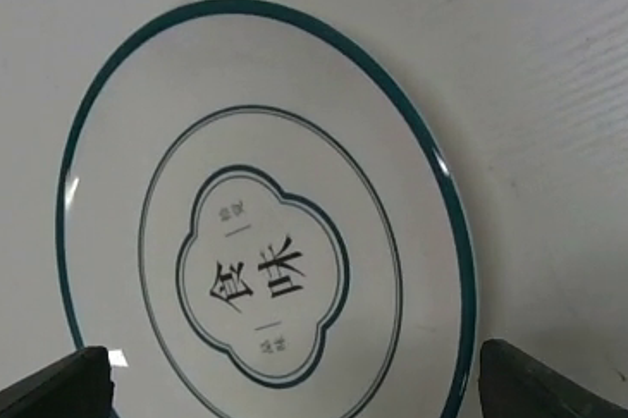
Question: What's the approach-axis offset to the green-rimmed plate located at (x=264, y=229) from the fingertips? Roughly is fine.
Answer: 8 cm

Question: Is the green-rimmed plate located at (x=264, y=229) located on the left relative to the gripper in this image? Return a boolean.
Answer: True

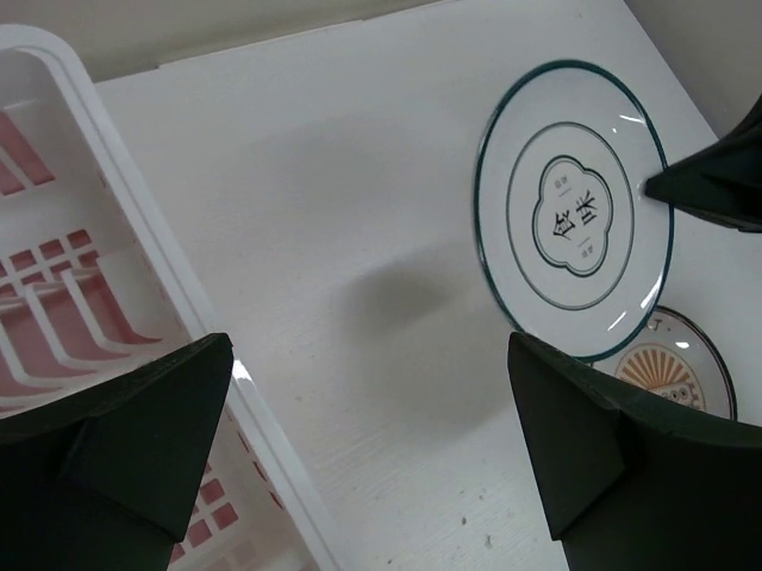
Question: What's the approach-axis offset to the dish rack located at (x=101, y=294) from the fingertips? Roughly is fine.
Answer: 12 cm

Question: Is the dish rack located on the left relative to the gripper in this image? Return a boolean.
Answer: True

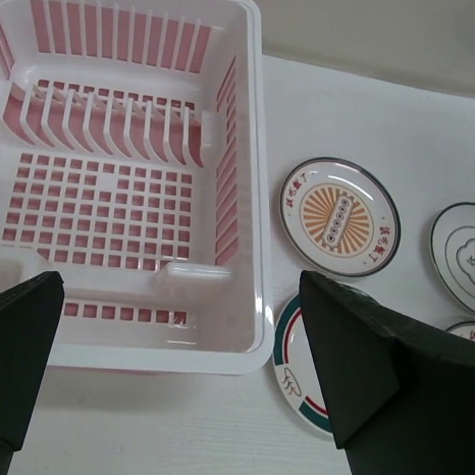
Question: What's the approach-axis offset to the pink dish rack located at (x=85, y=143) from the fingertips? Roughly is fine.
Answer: 32 cm

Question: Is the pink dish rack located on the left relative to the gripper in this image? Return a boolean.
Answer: True

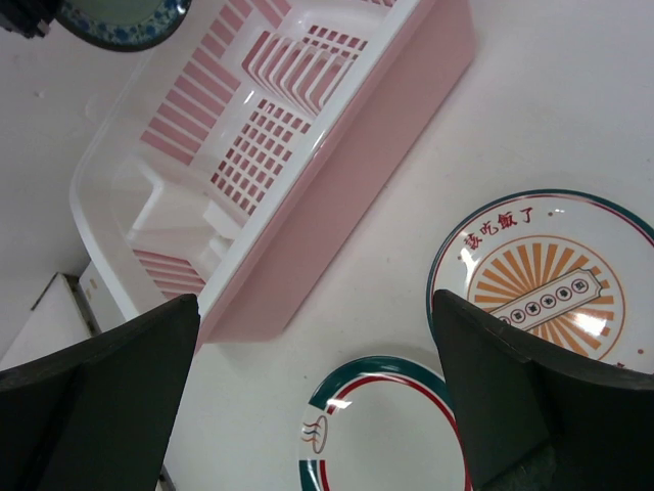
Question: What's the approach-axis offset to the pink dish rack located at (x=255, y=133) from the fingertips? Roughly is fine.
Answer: 38 cm

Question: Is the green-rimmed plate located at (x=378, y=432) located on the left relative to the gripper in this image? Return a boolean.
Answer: False

